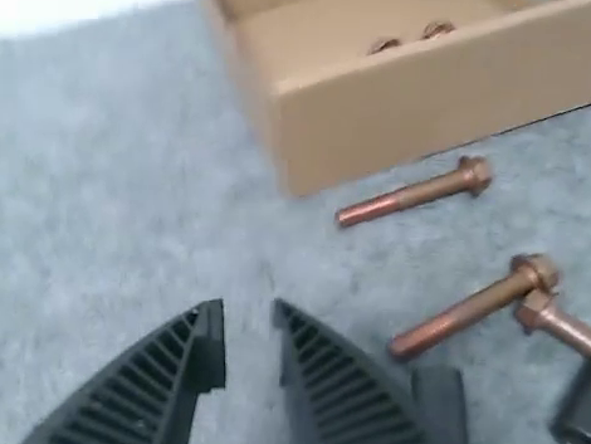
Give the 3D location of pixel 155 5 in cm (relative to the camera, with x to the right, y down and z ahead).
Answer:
(-10.8, -16.7, 43.4)

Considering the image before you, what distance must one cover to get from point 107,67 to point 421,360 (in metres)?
0.284

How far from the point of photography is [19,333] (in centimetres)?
24.7

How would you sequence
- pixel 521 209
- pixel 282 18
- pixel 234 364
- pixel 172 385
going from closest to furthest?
pixel 172 385, pixel 234 364, pixel 521 209, pixel 282 18

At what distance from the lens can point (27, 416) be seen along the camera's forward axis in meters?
0.221

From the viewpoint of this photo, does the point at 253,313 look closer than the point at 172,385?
No

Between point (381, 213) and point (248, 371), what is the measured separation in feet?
0.324

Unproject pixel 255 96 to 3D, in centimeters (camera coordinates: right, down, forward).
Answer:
(-2.0, -6.2, 27.8)

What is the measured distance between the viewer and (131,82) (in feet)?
1.205

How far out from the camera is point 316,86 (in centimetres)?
24.3

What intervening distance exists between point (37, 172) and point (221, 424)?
0.187 m

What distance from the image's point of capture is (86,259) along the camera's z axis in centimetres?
27.2

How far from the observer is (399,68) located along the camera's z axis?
250 millimetres

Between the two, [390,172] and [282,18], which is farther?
[282,18]

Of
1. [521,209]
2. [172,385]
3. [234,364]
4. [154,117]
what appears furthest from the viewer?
[154,117]

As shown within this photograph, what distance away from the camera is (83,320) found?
24.9 cm

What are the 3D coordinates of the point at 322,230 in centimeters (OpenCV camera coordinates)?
(1.3, 0.4, 27.4)

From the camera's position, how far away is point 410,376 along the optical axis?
0.224m

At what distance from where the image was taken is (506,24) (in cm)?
25.4

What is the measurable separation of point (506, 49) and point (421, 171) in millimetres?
68

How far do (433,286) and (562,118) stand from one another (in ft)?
0.437

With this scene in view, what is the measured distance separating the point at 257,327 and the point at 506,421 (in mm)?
101

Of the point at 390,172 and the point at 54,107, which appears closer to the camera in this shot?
the point at 390,172
